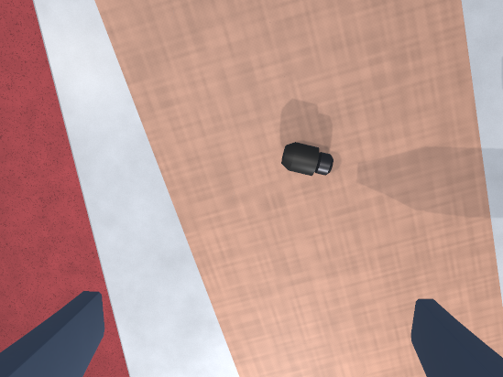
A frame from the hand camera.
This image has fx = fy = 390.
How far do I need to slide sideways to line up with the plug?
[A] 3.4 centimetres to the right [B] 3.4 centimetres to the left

A

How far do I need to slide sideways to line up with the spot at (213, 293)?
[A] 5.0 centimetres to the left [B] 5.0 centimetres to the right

A

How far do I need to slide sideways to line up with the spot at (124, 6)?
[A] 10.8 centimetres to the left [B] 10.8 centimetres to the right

A

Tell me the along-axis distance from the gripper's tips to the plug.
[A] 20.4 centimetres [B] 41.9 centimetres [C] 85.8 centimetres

A

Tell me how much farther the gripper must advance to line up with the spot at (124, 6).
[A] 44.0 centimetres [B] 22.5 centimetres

B

